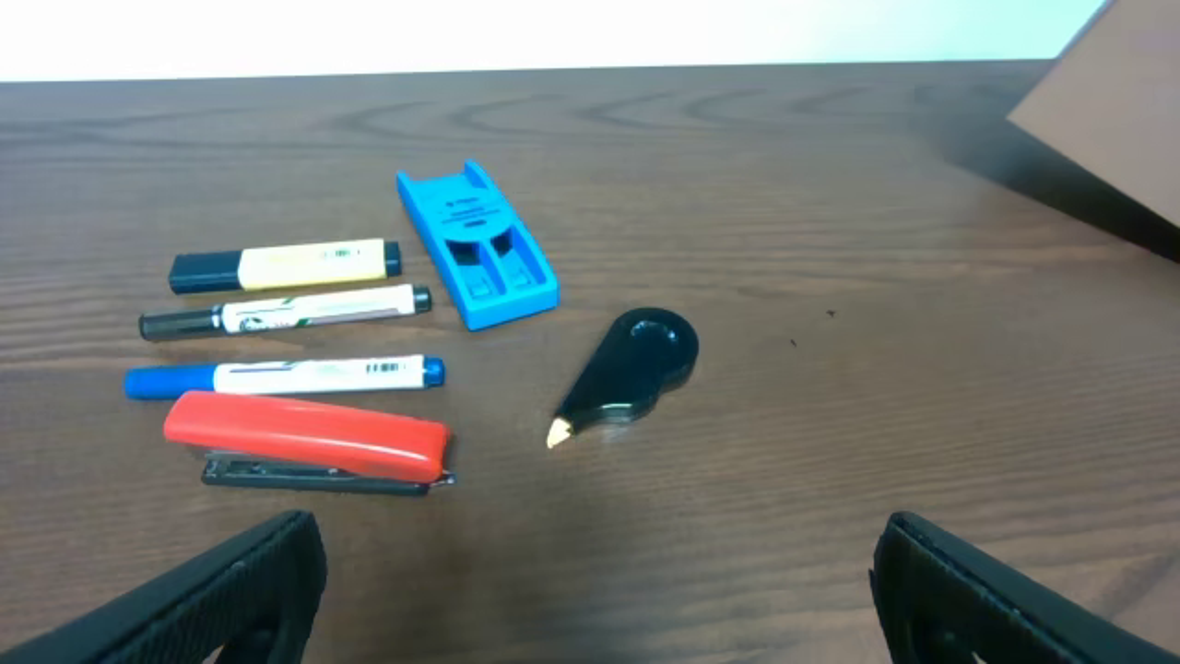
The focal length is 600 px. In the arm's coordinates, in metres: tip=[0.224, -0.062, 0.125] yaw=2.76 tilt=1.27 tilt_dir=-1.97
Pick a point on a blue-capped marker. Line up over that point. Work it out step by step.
Blue-capped marker: at (415, 371)
Going straight down, the gripper lands: below the picture
Error right in the picture ≈ -0.076 m
Error up in the picture ≈ 0.143 m
Picture right, in the arm's axes = (cos(yaw), sin(yaw)) = (cos(2.76), sin(2.76)) = (-0.928, 0.372)
Picture up, in the arm's axes = (-sin(yaw), cos(yaw)) = (-0.372, -0.928)
Move = error right · picture right + error up · picture up = -0.076 · (-0.928, 0.372) + 0.143 · (-0.372, -0.928) = (0.017, -0.161) m
Target = tip + move = (0.224, -0.062) + (0.017, -0.161) = (0.241, -0.223) m
Length of the move = √(0.017² + (-0.161)²) = 0.162 m
Lined up before moving (within 0.02 m)? 0.162 ≥ 0.02, so no
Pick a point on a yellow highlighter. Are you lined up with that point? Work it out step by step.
Yellow highlighter: at (260, 268)
Going straight down, the gripper lands: below the picture
Error right in the picture ≈ -0.173 m
Error up in the picture ≈ 0.209 m
Picture right, in the arm's axes = (cos(yaw), sin(yaw)) = (cos(2.76), sin(2.76)) = (-0.928, 0.372)
Picture up, in the arm's axes = (-sin(yaw), cos(yaw)) = (-0.372, -0.928)
Move = error right · picture right + error up · picture up = -0.173 · (-0.928, 0.372) + 0.209 · (-0.372, -0.928) = (0.083, -0.258) m
Target = tip + move = (0.224, -0.062) + (0.083, -0.258) = (0.307, -0.320) m
Length of the move = √(0.083² + (-0.258)²) = 0.271 m
Lined up (within 0.02 m)? 0.271 ≥ 0.02, so no
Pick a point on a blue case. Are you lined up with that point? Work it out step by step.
Blue case: at (482, 246)
Going straight down, the gripper lands: below the picture
Error right in the picture ≈ -0.057 m
Error up in the picture ≈ 0.228 m
Picture right, in the arm's axes = (cos(yaw), sin(yaw)) = (cos(2.76), sin(2.76)) = (-0.928, 0.372)
Picture up, in the arm's axes = (-sin(yaw), cos(yaw)) = (-0.372, -0.928)
Move = error right · picture right + error up · picture up = -0.057 · (-0.928, 0.372) + 0.228 · (-0.372, -0.928) = (-0.032, -0.233) m
Target = tip + move = (0.224, -0.062) + (-0.032, -0.233) = (0.192, -0.295) m
Length of the move = √((-0.032)² + (-0.233)²) = 0.235 m
Lined up (within 0.02 m)? 0.235 ≥ 0.02, so no
